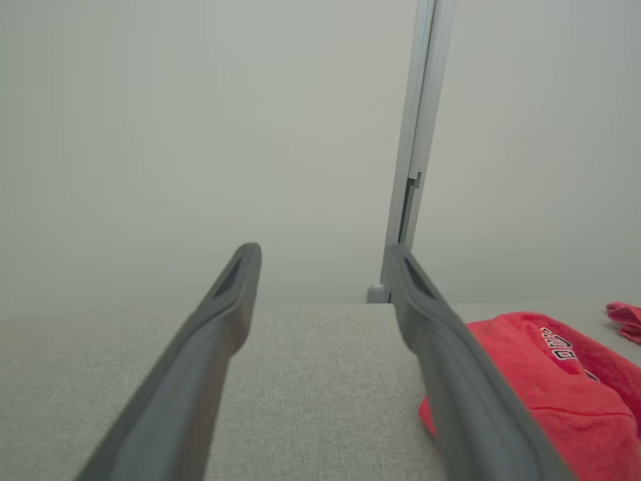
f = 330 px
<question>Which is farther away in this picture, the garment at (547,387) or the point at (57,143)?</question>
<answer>the point at (57,143)</answer>
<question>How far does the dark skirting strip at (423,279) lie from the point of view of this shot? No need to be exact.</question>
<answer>This photo doesn't show any dark skirting strip.</answer>
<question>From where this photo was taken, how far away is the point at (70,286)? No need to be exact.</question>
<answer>0.70 m</answer>
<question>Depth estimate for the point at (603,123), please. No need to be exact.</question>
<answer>0.65 m</answer>
